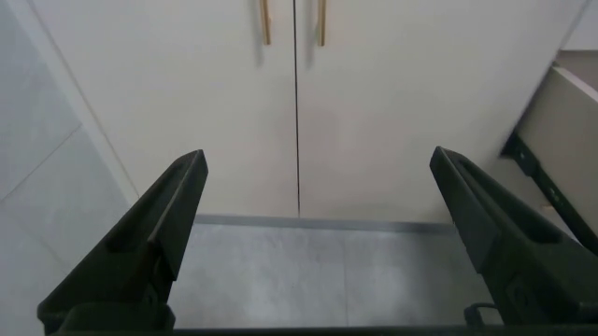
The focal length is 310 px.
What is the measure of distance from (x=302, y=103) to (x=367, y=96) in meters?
0.12

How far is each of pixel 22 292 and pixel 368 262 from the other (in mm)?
731

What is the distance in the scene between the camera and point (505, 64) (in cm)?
47.8

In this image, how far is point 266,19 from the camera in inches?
16.95

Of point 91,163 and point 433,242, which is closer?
point 91,163

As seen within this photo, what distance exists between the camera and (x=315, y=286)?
77.8 cm

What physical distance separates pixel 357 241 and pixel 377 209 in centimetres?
16.8

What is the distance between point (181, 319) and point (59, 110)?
20.64 inches

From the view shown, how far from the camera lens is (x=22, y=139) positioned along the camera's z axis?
499 millimetres

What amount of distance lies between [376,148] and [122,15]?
495mm

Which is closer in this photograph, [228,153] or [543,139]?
[543,139]

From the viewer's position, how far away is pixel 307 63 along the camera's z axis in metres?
0.50

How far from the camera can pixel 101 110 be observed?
59.4 cm

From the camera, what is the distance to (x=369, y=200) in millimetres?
731

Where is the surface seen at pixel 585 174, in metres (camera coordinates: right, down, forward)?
(0.423, 0.003, 0.435)

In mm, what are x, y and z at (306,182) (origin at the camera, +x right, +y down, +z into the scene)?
(24, 24, 700)

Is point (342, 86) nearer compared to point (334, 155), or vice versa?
point (342, 86)

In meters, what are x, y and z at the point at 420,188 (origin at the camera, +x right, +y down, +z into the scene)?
(0.282, 0.036, 0.687)

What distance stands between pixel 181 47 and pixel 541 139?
630 millimetres

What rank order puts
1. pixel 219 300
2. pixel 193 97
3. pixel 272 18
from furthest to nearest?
pixel 219 300, pixel 193 97, pixel 272 18

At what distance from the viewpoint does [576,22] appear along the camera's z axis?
42.9 centimetres

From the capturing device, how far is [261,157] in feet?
2.15

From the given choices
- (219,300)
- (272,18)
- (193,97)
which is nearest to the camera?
(272,18)
